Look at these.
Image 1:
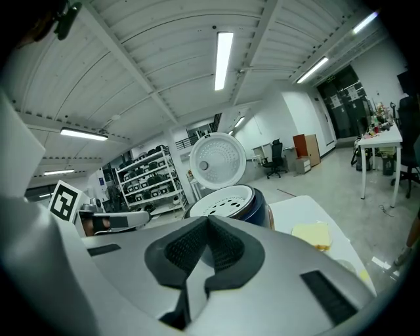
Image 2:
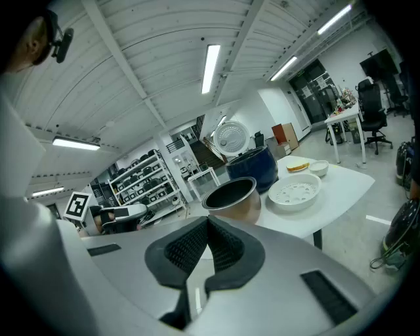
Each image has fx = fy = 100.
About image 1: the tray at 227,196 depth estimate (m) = 0.40
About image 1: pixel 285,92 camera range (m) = 2.11
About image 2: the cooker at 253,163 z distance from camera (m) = 0.45
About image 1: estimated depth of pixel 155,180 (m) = 2.80
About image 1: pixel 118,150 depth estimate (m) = 3.07
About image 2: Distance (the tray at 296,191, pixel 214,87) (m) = 3.34
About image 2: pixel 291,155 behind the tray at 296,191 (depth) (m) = 2.14
